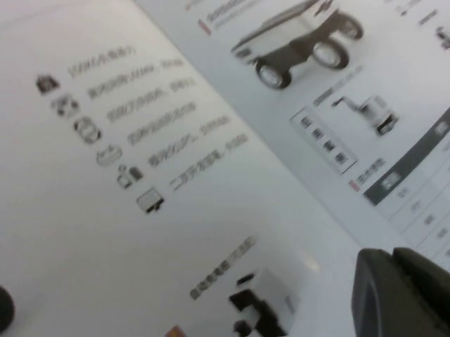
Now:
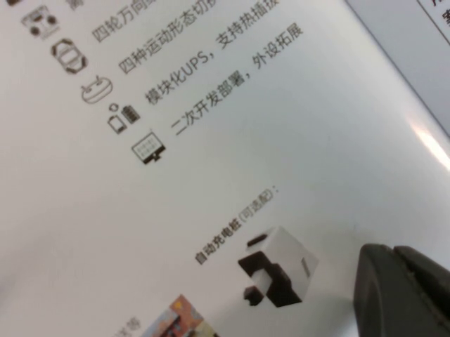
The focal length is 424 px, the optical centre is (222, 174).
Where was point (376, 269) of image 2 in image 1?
on the gripper
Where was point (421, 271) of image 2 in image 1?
on the gripper
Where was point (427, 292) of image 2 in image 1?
on the gripper
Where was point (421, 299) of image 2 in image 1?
on the gripper
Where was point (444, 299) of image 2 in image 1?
on the gripper
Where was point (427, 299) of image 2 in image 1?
on the gripper
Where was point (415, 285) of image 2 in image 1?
on the gripper
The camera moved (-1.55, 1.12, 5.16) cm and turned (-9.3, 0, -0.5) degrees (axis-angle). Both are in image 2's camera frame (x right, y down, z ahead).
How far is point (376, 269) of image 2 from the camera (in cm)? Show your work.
In image 1: it moves with the camera, so can't triangulate
Depth ~ 9.8 cm
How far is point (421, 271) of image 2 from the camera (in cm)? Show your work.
In image 1: it moves with the camera, so can't triangulate
Depth ~ 9.6 cm
